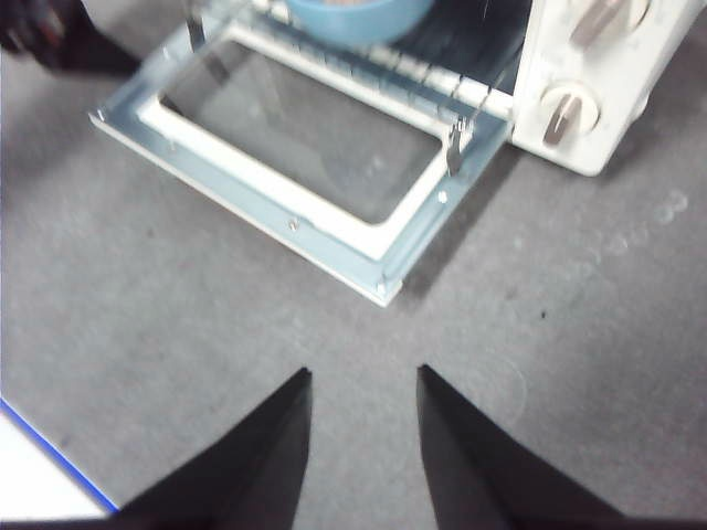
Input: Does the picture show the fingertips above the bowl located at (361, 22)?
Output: no
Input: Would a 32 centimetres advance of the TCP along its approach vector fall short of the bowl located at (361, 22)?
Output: no
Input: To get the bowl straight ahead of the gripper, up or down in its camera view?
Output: up
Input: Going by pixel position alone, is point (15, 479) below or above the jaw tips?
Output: below
